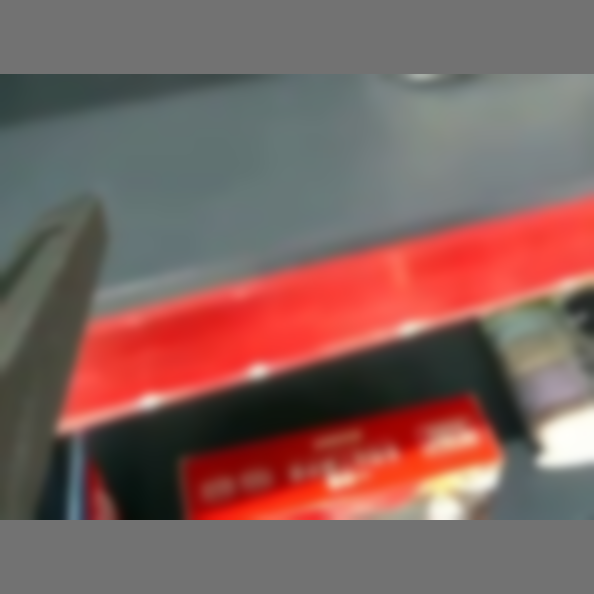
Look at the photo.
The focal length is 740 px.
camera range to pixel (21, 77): 40.7 cm.
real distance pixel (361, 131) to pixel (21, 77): 19.4 cm.
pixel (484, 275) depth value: 31.4 cm.
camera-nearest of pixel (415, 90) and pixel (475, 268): Pixel (475, 268).
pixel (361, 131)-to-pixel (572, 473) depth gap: 32.8 cm.
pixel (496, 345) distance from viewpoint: 76.4 cm.
